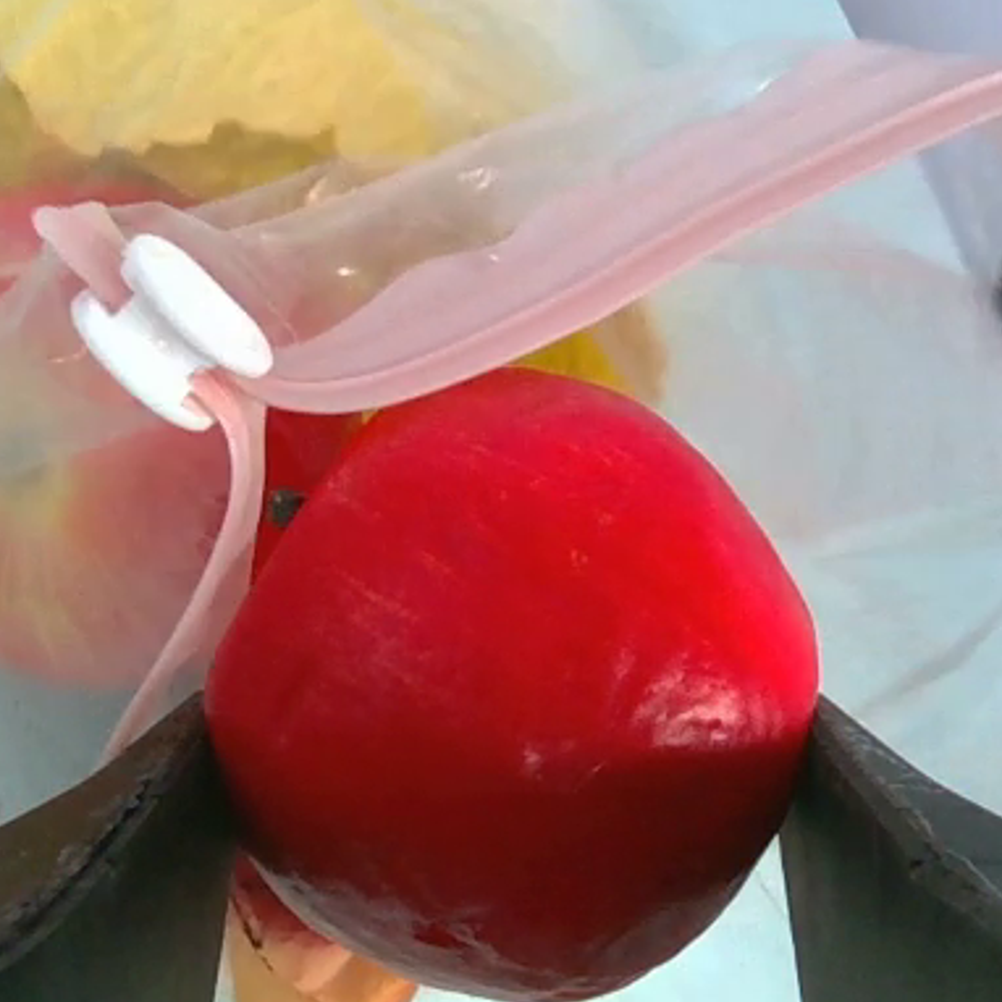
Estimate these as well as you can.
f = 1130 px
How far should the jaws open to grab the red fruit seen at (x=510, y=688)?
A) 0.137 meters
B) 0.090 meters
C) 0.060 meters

C) 0.060 meters

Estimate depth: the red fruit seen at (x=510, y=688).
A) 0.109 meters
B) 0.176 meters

A) 0.109 meters

